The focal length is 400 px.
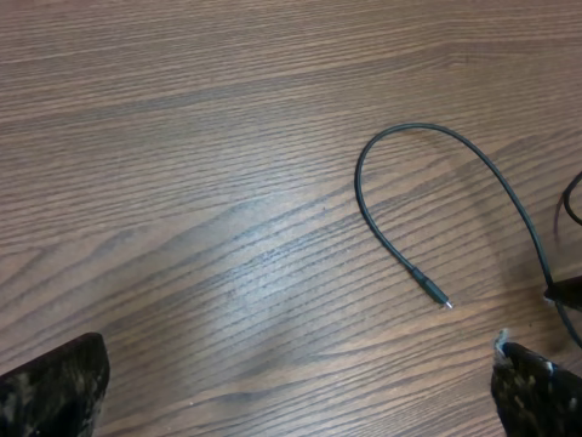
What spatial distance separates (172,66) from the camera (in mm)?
303

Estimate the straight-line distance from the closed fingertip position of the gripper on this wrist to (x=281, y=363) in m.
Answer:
0.196

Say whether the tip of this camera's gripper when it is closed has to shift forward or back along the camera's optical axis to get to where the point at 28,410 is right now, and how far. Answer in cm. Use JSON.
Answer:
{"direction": "back", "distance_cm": 2.6}

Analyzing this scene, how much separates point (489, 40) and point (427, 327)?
27.4cm

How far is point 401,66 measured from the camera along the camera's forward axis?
0.341 meters

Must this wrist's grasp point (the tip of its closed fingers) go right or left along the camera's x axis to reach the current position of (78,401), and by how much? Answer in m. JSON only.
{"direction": "left", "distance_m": 0.047}

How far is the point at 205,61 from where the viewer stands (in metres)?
0.309

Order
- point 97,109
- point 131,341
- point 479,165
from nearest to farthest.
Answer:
point 131,341 < point 97,109 < point 479,165

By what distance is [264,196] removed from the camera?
0.298 meters

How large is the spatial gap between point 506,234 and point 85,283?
0.329 m

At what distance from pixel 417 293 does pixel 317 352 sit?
9.2cm

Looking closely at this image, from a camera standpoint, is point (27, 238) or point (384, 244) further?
point (384, 244)

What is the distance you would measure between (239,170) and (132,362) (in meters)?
0.150

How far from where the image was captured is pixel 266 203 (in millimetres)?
297

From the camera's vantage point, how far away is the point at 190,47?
30.9 cm

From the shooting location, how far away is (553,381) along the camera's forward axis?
7.2 cm

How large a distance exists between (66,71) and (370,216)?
0.248 metres

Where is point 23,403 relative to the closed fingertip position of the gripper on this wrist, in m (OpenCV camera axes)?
(-0.048, -0.003, -0.027)

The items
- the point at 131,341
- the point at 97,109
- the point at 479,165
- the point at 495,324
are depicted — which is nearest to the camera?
the point at 131,341

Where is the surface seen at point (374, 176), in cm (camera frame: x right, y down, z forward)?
(6.7, -3.4, 31.7)

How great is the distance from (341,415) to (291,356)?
0.056 m

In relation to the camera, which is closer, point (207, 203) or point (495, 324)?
point (207, 203)

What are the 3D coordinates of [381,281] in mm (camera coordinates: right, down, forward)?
(70, 48, 302)

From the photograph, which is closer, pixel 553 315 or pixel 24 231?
pixel 24 231

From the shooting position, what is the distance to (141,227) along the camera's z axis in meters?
0.278

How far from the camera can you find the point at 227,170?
0.296 meters

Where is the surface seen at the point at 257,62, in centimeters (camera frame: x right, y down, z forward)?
(-2.6, -12.5, 31.7)
